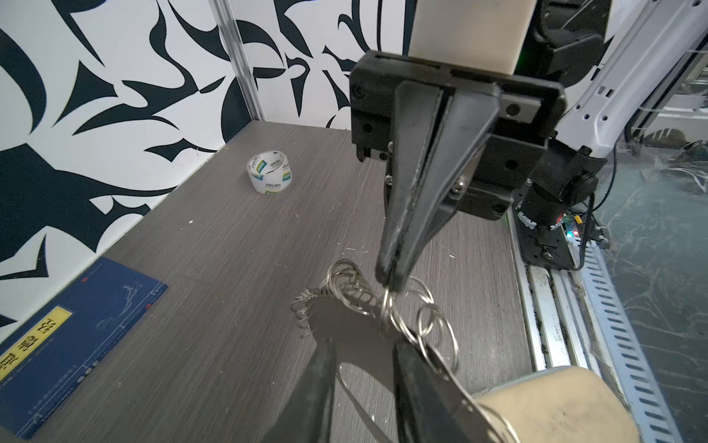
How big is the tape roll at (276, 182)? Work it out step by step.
Actual span ≈ 8.2 cm
Opposite edges: (251, 180), (288, 165)
Span in pixels = sqrt((288 - 251)^2 + (180 - 165)^2) = 40 px
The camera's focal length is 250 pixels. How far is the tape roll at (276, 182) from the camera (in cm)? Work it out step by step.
Depth = focal length * actual span / span in pixels = 250 * 8.2 / 40 = 51.2 cm
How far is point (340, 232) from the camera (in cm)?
45.8
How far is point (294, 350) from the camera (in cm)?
32.5
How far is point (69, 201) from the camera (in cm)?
42.6
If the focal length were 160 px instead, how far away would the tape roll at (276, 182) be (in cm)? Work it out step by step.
Depth = focal length * actual span / span in pixels = 160 * 8.2 / 40 = 32.8 cm
